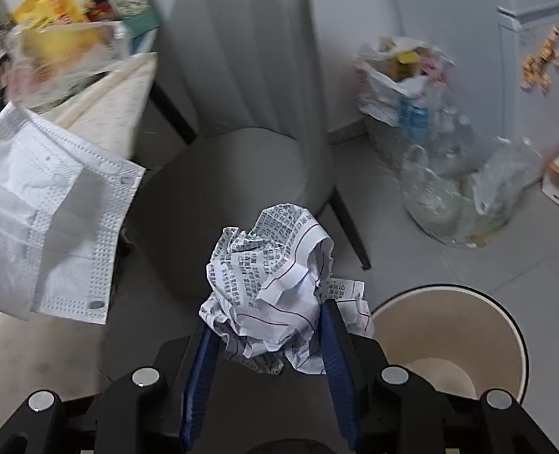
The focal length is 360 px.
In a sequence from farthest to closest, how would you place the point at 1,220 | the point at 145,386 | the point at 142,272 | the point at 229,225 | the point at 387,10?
the point at 142,272
the point at 387,10
the point at 229,225
the point at 1,220
the point at 145,386

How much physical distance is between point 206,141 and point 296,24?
482 millimetres

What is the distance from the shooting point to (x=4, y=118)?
0.144m

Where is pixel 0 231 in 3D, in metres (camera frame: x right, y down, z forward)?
(-0.143, 0.003, 0.143)

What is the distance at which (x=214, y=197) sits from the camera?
2.353 ft

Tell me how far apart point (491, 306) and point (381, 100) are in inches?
29.35

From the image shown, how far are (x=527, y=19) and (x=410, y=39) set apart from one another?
496 millimetres

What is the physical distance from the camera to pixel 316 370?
11.7cm

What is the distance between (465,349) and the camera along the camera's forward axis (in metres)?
0.506

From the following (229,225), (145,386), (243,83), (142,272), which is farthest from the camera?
(142,272)

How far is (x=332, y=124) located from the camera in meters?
1.296

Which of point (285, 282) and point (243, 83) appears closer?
point (285, 282)

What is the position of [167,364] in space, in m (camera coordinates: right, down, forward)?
(-0.029, 0.036, 0.085)

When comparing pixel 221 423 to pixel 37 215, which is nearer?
pixel 37 215

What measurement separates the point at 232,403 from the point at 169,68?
1.006 m

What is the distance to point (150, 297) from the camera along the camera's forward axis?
1.193m

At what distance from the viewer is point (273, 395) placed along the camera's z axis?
0.858 meters

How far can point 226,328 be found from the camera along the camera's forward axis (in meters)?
0.106

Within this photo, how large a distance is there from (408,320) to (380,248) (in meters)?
0.550

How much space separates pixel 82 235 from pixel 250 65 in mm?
667

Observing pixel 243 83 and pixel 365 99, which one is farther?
pixel 365 99

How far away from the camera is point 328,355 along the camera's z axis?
101mm

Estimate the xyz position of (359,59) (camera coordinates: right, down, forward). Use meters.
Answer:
(0.265, -0.547, 1.058)
